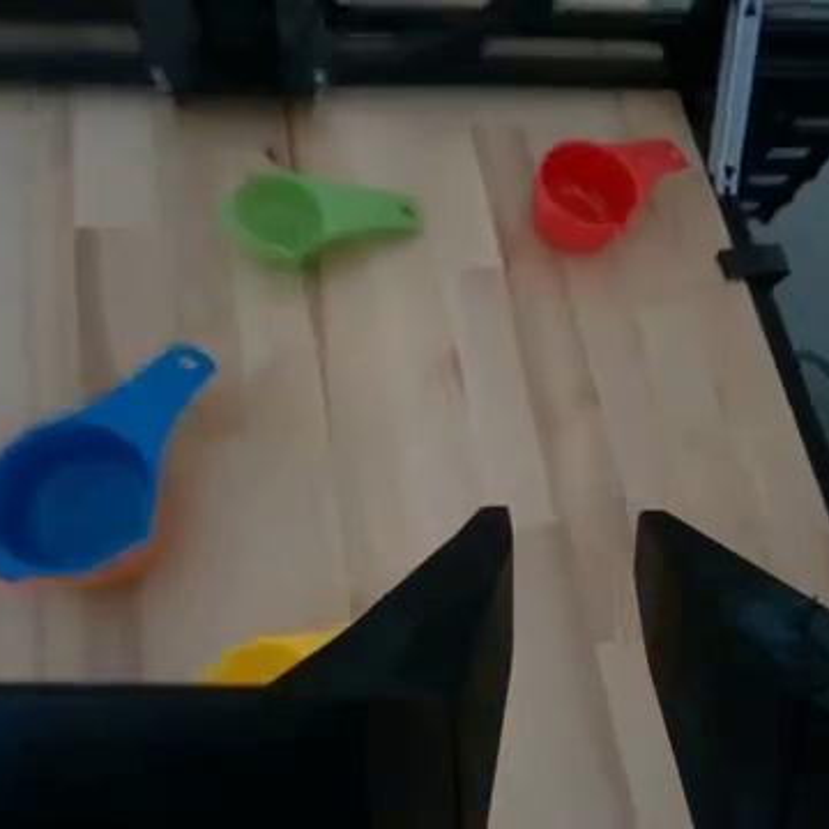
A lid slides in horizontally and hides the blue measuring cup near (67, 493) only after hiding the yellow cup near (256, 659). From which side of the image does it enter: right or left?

right

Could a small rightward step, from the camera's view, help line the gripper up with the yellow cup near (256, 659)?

no

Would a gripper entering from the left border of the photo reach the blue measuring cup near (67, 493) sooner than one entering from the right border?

yes

